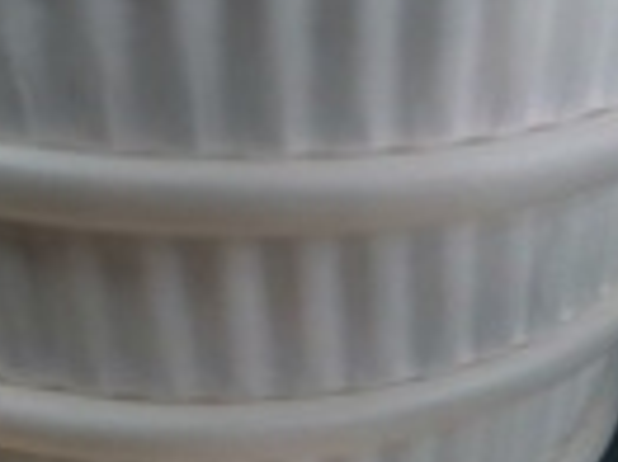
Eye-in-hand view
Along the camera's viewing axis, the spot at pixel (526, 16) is 4.7 cm out.
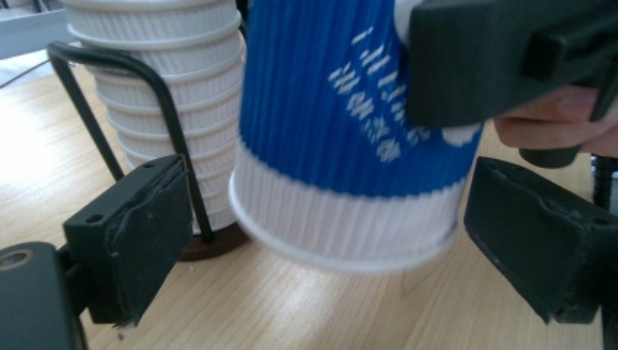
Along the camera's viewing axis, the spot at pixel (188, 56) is 13.8 cm out.
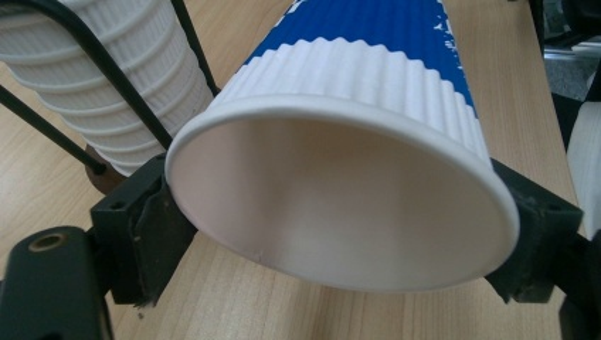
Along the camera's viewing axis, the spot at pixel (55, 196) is 20.8 cm out.
